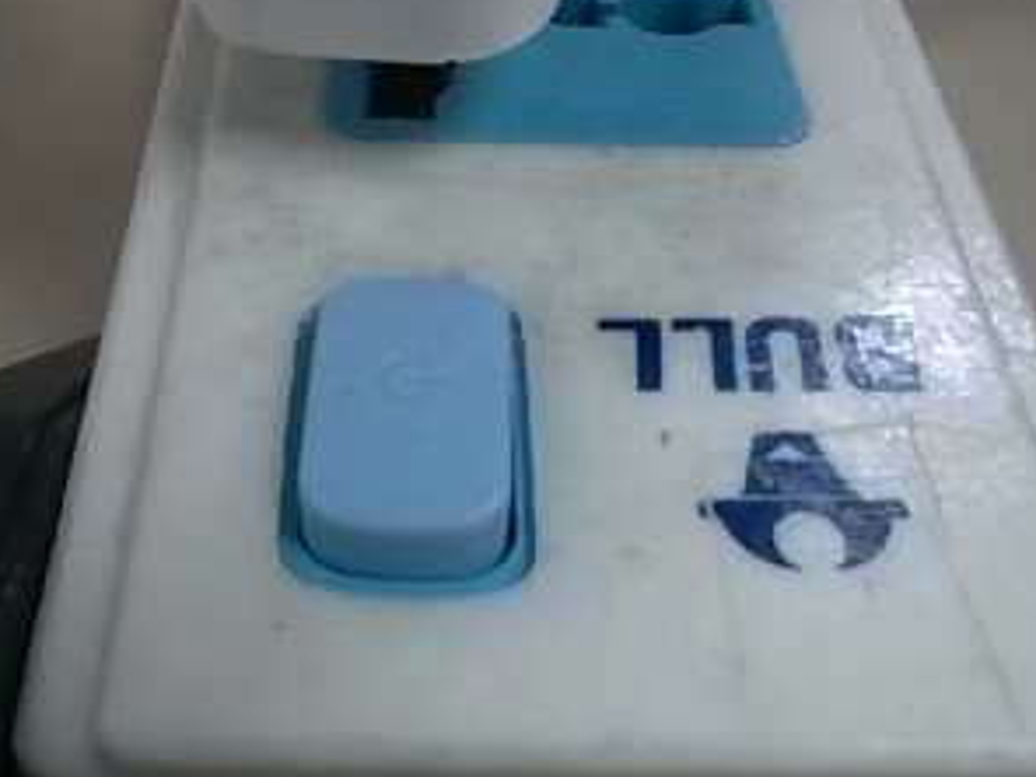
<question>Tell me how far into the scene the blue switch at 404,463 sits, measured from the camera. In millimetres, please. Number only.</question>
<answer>70</answer>
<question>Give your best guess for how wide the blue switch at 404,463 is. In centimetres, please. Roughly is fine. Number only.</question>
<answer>1</answer>
